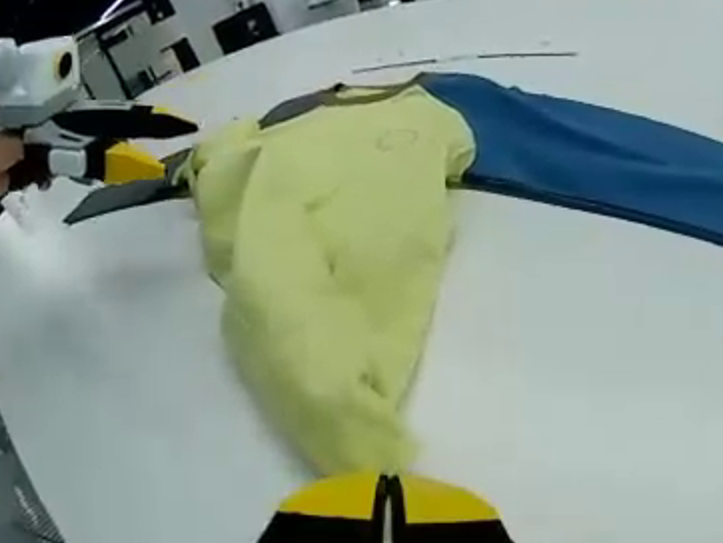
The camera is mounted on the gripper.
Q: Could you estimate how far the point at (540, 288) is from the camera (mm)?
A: Roughly 170 mm
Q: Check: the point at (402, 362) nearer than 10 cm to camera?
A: No
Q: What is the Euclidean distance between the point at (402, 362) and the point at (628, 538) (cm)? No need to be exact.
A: Roughly 11 cm
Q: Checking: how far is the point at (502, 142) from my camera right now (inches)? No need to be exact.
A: Roughly 10 in
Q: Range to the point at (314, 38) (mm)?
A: Roughly 879 mm
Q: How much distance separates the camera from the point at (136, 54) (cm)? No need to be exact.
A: Roughly 432 cm
